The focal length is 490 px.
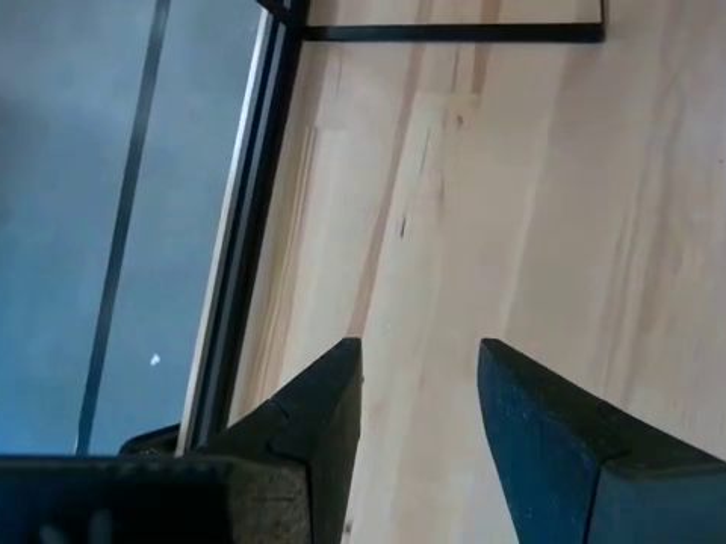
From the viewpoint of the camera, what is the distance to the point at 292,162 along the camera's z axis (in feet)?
1.16

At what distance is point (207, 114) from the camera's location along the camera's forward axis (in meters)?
1.59

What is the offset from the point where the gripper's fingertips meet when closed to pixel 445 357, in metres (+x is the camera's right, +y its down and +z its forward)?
(0.036, 0.031, 0.184)

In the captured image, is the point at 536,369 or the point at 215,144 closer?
the point at 536,369

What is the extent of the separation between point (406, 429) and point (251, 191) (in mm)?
194

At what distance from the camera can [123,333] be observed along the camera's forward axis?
5.674 feet

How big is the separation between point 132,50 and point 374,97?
1.83 meters

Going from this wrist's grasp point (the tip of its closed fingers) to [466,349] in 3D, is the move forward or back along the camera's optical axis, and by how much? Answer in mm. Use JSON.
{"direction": "forward", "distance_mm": 179}

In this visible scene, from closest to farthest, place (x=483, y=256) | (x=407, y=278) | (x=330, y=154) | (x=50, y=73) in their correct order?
(x=483, y=256) → (x=407, y=278) → (x=330, y=154) → (x=50, y=73)

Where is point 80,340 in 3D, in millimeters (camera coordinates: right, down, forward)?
(-1045, 256, 1844)

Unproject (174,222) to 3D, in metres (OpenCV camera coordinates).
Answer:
(-0.619, -0.162, 1.638)

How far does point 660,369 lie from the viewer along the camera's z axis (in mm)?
240

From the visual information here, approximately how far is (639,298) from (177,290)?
1555mm

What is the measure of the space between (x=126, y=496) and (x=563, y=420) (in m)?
0.06

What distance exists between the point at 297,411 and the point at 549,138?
0.25 m

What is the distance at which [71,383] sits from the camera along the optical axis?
6.078ft

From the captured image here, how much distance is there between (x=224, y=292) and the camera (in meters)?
0.36

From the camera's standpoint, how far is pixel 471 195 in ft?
0.96

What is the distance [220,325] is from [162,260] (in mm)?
1412

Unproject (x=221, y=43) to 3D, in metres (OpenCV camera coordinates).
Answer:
(-0.451, -0.733, 1.582)

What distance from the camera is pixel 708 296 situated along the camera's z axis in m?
0.23

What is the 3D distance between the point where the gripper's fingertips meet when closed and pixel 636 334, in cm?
18.7

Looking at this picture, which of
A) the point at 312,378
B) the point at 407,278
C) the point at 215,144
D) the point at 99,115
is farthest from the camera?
the point at 99,115

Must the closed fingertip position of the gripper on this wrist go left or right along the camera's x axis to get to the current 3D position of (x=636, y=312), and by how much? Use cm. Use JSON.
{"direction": "right", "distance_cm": 12.7}

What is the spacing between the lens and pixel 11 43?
2.17 meters

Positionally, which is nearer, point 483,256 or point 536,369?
point 536,369

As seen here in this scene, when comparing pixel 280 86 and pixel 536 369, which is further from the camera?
pixel 280 86
